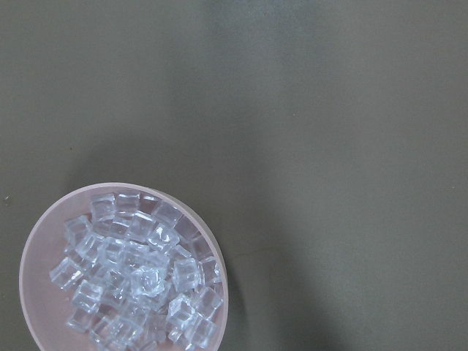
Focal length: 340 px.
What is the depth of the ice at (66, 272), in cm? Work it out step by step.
Actual size ≈ 2.7 cm
Opposite edges: (56, 283), (75, 264)
Size in the image = sqrt((75 - 56)^2 + (283 - 264)^2) = 27 px
Distance from the camera = focal length * actual size / size in the image = 340 * 2.7 / 27 = 34.0 cm
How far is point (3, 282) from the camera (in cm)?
43.2
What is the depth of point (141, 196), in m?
0.330
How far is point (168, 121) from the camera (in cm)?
38.2
